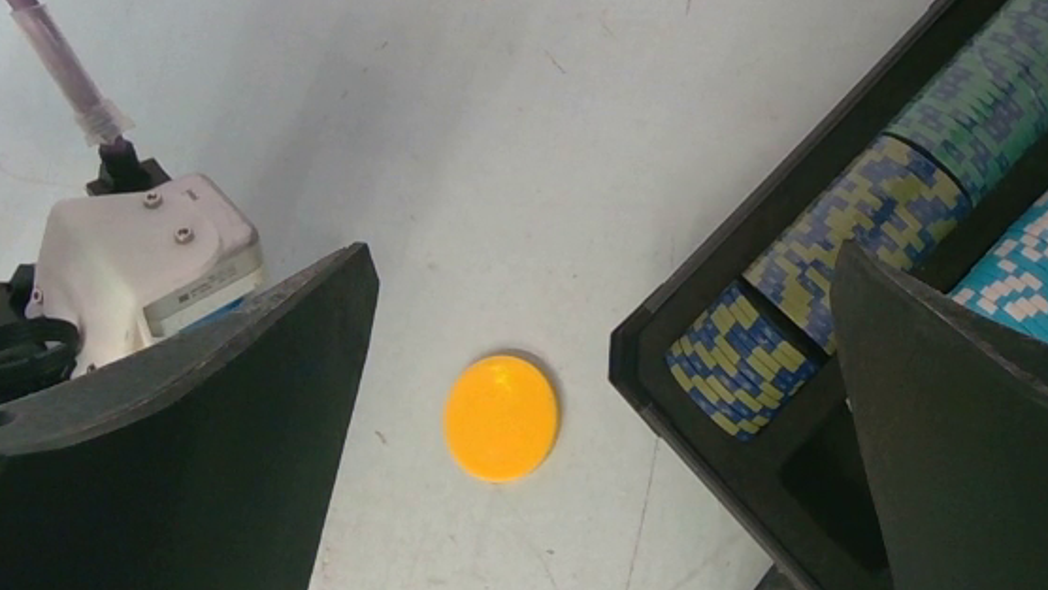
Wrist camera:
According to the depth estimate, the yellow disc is 33.6 centimetres from the camera.
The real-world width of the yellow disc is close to 4.8 centimetres.
